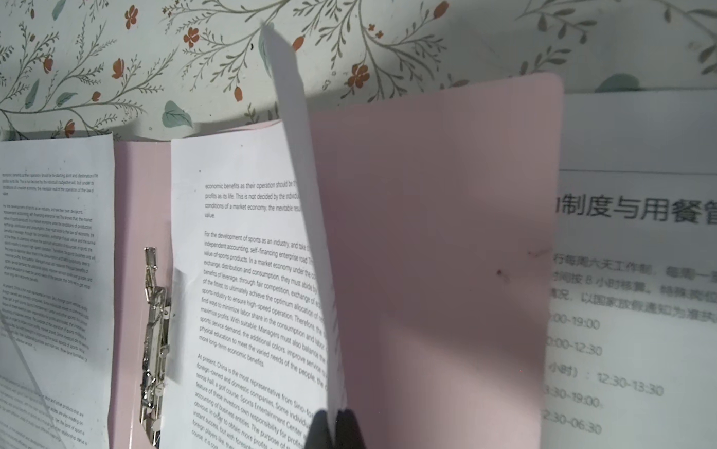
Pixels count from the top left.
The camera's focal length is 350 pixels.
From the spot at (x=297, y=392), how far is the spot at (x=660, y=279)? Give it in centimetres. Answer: about 16.3 centimetres
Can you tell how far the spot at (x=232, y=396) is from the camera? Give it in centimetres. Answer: about 19.6 centimetres
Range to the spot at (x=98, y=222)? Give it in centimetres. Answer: about 26.0 centimetres
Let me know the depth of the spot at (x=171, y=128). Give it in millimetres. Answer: about 246 millimetres
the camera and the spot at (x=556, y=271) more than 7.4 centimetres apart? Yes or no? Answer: yes
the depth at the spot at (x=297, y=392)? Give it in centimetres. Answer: about 17.2 centimetres
